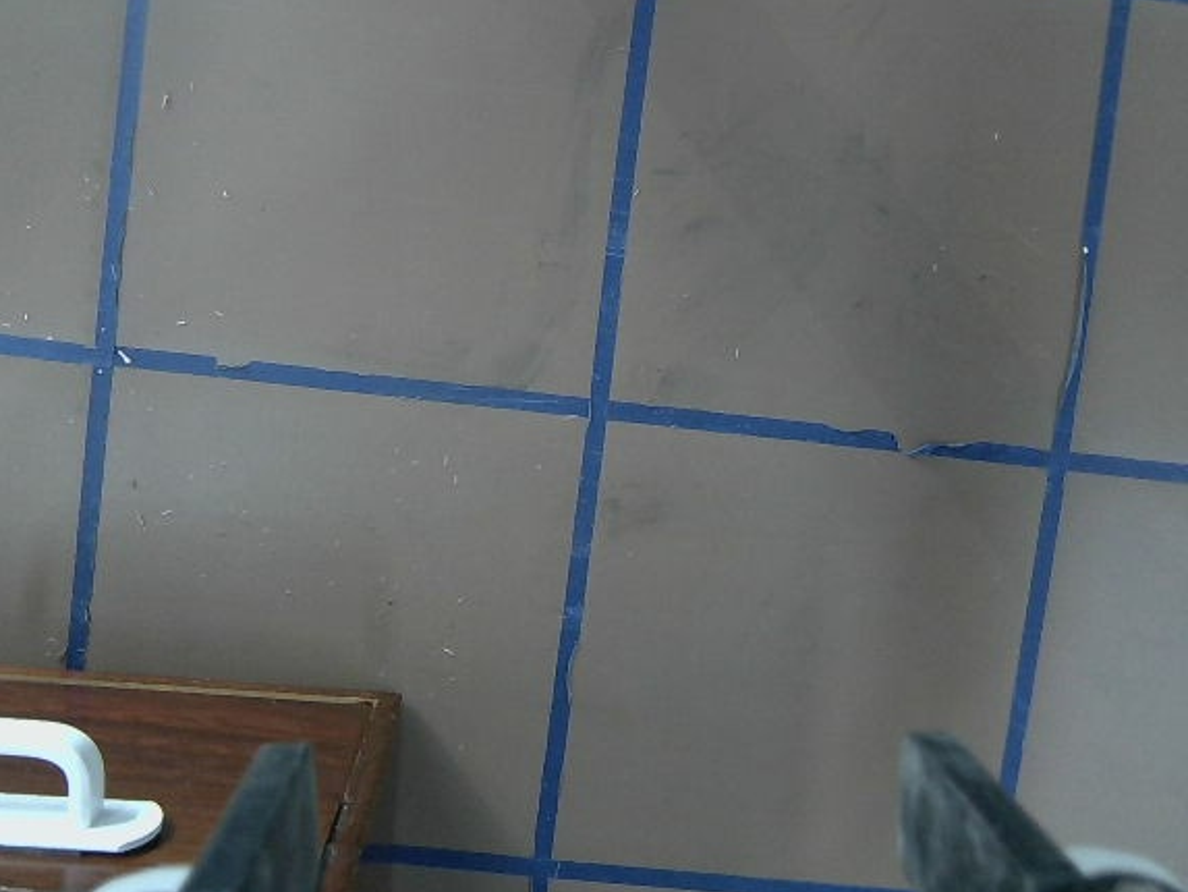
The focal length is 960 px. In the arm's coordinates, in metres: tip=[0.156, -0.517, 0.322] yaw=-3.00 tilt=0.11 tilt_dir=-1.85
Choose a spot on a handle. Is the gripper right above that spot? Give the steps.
Handle: at (57, 743)
Where the gripper would land: (530, 528)
Error right in the image: about -0.181 m
Error up in the image: about -0.060 m
Image right, in the arm's axes = (cos(yaw), sin(yaw)) = (cos(-3.00), sin(-3.00)) = (-0.990, -0.141)
Image up, in the arm's axes = (-sin(yaw), cos(yaw)) = (0.141, -0.990)
Move = error right * image right + error up * image up = -0.181 * (-0.990, -0.141) + (-0.060) * (0.141, -0.990) = (0.171, 0.085) m
New position = tip + move = (0.156, -0.517) + (0.171, 0.085) = (0.327, -0.432) m
Distance to move = sqrt(0.171^2 + 0.085^2) = 0.191 m
Lined up (within 0.02 m)? 0.191 >= 0.02, so no
